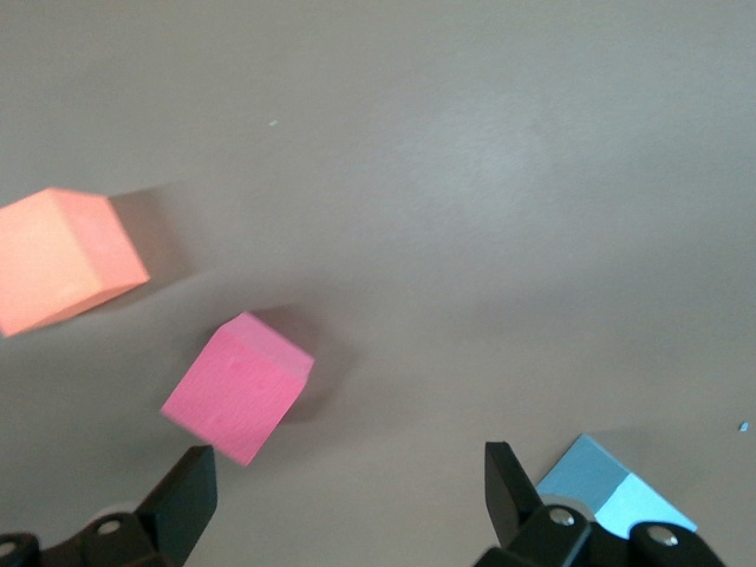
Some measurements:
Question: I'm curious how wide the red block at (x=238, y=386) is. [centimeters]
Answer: I'd estimate 6.0 centimeters.

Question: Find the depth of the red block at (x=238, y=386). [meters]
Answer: It's roughly 0.261 meters from the lens.

